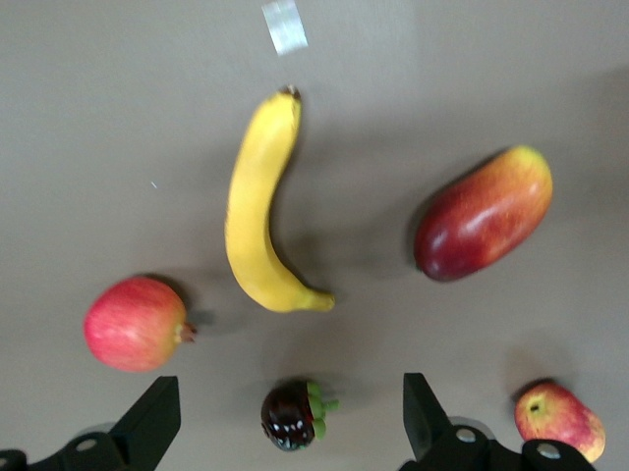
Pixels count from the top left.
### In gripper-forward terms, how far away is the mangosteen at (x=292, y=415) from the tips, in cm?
17.9

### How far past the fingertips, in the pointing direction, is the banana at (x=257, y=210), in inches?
5.4

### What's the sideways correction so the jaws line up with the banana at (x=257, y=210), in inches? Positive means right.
-1.4

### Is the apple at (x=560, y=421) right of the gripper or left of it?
right

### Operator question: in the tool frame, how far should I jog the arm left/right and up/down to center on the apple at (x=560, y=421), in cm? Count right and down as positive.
23.3, 12.0

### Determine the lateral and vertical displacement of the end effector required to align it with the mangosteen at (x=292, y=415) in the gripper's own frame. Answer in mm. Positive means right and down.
-13, 118

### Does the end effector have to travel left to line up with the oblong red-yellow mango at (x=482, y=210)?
no

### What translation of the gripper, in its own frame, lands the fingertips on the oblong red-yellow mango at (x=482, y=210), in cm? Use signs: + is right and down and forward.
12.7, -7.3, 11.4

